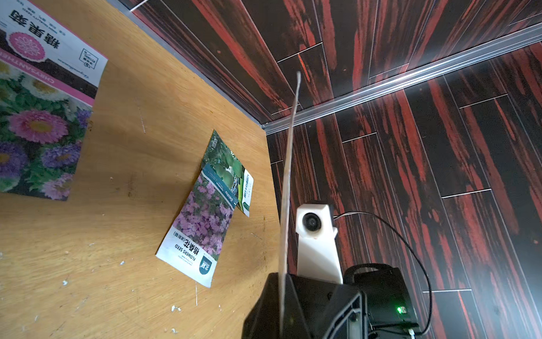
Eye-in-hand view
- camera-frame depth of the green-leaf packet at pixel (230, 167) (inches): 18.3
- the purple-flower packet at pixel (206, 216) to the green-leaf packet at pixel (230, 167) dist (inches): 5.6
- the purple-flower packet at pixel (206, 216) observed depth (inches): 13.8
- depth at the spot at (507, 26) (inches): 18.7
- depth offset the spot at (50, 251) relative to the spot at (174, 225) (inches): -4.6
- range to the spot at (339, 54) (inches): 18.9
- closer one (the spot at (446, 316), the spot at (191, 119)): spot at (191, 119)
